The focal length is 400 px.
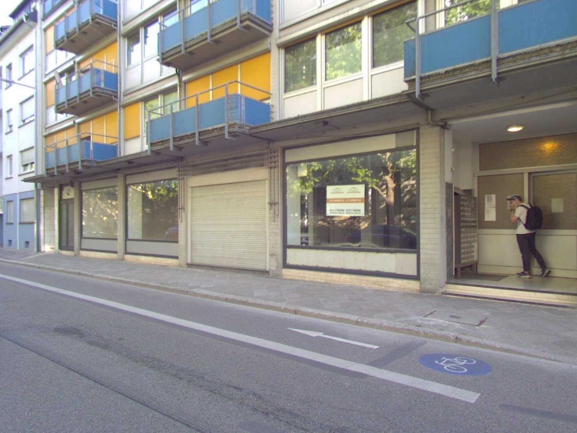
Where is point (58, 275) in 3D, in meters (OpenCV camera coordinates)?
(-7.65, 1.92, 12.78)

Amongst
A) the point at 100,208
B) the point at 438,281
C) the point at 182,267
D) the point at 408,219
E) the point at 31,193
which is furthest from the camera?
the point at 31,193

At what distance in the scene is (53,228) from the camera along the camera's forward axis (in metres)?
20.6

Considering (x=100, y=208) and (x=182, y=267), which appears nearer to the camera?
(x=182, y=267)

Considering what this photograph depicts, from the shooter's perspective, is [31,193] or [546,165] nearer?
[546,165]

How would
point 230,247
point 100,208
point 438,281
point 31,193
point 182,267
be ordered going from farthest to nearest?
point 31,193 > point 100,208 > point 182,267 > point 230,247 > point 438,281

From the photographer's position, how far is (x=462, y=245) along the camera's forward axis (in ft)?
27.9

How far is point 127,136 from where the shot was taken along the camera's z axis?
15.3 metres

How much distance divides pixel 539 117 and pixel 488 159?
6.68 ft

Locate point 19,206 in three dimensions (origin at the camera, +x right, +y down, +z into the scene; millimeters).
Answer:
(-15924, -562, 22581)

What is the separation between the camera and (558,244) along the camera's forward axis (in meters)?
9.01

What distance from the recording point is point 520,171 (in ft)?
30.7

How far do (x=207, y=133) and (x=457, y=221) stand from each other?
620 cm

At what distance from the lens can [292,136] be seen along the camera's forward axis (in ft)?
33.3

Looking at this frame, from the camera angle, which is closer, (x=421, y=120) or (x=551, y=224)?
(x=421, y=120)

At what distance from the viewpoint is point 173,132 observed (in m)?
11.0

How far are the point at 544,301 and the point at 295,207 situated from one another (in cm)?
580

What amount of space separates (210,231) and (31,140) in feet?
50.9

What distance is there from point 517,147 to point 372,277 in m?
4.40

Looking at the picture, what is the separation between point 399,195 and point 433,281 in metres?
8.93

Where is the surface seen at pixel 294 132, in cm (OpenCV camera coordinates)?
(12, -198, 968)

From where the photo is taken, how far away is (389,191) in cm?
1671

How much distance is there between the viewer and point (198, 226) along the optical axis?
12.6m
